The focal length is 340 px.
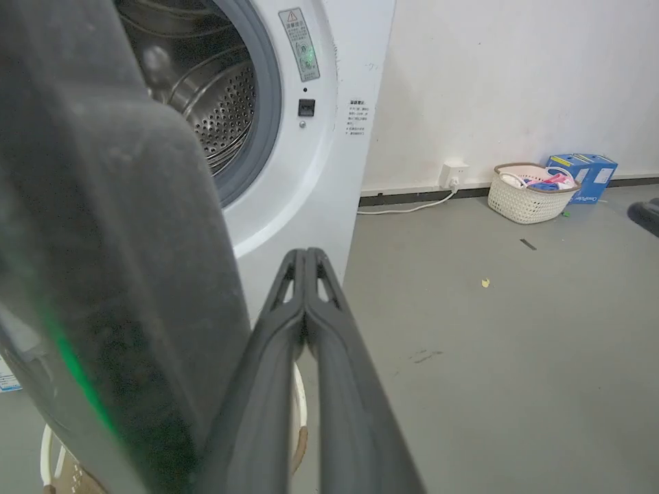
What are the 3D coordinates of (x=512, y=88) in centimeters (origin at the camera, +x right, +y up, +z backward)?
(63.1, 54.9, -115.4)

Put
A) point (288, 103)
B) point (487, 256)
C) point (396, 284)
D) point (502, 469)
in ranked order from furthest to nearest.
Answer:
point (487, 256), point (396, 284), point (502, 469), point (288, 103)

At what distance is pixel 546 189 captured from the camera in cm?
122.0

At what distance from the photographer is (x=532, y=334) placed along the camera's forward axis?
0.83m

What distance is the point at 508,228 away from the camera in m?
1.24

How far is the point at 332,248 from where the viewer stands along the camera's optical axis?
1.901 feet

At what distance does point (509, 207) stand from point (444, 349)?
2.562 ft

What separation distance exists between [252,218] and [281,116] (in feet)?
0.52

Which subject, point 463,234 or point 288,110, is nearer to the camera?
point 288,110

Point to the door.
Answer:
(71, 241)

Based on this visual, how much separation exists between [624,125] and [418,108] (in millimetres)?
1014

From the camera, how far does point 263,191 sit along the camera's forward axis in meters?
0.49

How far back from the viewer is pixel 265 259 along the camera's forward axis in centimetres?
54.4

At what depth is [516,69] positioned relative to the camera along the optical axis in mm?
1114

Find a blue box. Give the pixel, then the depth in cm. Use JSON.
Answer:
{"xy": [586, 172], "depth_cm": 135.0}

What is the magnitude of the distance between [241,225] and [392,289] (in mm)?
517

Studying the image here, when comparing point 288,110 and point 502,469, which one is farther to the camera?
point 502,469

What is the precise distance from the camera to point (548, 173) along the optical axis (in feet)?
4.33

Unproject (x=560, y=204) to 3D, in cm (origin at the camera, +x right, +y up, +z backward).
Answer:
(87.3, 16.2, -128.4)
